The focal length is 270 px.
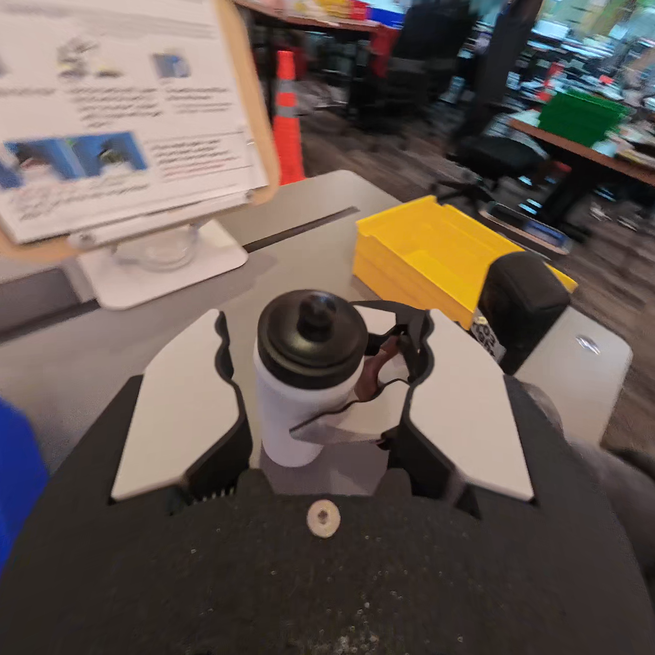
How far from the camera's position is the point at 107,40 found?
0.27m

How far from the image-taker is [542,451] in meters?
0.06

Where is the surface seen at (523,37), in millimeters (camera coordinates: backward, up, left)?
(-1571, 1658, -1122)

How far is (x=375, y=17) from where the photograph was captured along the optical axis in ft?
8.64

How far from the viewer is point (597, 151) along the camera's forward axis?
3.716ft

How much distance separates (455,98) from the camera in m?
4.07

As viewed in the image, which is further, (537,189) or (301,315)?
(537,189)

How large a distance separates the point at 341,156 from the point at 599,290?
2.22m

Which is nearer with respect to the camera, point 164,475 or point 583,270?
point 164,475

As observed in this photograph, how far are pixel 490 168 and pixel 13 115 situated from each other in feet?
7.00

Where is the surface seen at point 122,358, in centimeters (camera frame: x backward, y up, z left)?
(-34.5, -3.8, 25.7)

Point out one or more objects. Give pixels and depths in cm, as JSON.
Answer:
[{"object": "grey table", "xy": [106, 354], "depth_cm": 34.5}, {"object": "orange cone", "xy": [289, 124], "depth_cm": 170.3}, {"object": "bottle", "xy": [297, 407], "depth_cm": 16.5}]

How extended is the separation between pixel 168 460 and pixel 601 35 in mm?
6618

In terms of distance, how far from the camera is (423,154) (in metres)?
2.80

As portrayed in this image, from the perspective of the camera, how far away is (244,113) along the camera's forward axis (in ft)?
1.19

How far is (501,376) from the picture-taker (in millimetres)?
84

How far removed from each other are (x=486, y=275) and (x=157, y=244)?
0.50m

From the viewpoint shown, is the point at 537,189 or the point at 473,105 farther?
the point at 537,189
